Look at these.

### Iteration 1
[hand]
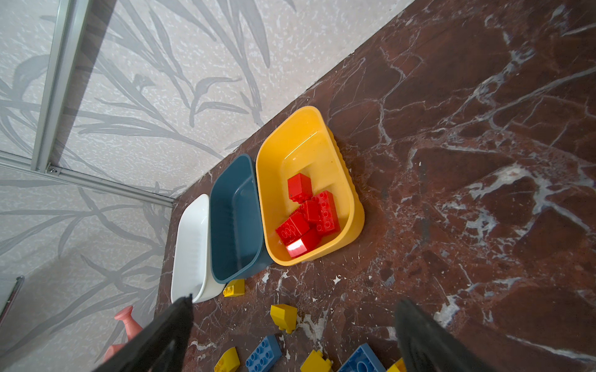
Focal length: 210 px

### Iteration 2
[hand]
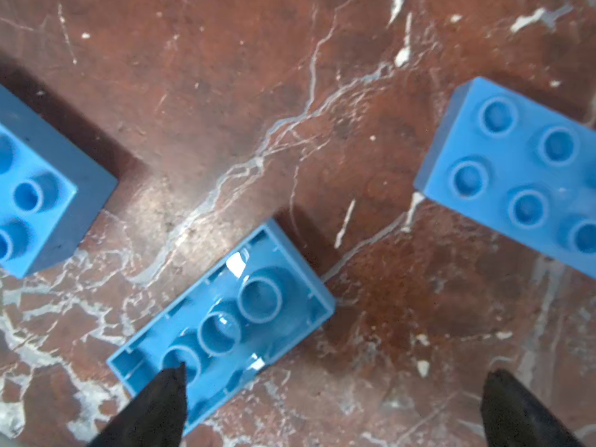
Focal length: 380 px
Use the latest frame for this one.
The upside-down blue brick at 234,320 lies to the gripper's left.
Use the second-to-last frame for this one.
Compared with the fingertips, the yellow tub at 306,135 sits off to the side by 4 centimetres right.
